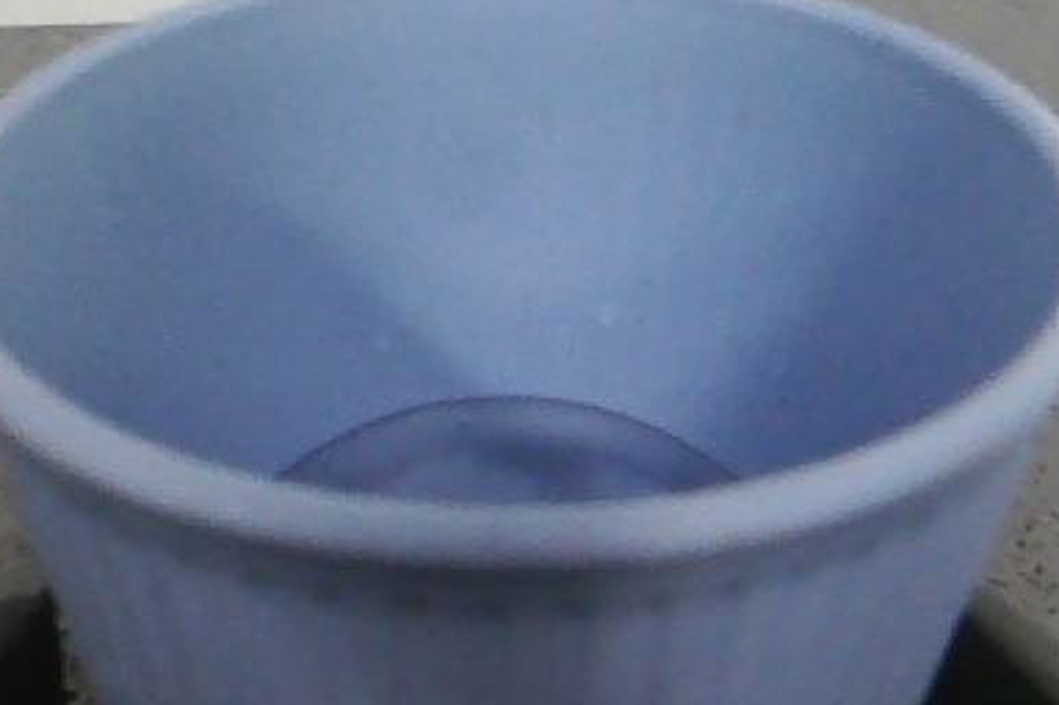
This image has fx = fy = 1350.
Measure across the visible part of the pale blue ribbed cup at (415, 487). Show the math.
True size ≈ 5.9 cm
Endpoints: (17, 487), (1013, 487)
Apparent size = 1013 − 17 = 996 px
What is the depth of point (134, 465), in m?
0.068
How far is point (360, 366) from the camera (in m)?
0.136
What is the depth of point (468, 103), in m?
0.127
